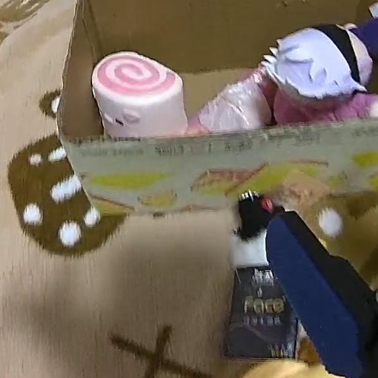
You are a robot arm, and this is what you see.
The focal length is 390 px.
Along the camera's viewing axis, the open brown cardboard box at 210,28 is 31.3 centimetres out.
Along the camera's viewing axis, the purple outfit at 326,71 is 22.2 centimetres out.
Along the camera's viewing axis, the pink-and-white swirl roll cushion at 138,96 is 26.8 centimetres out.
Along the camera's viewing axis, the point at 150,79 is 27.8 centimetres out.
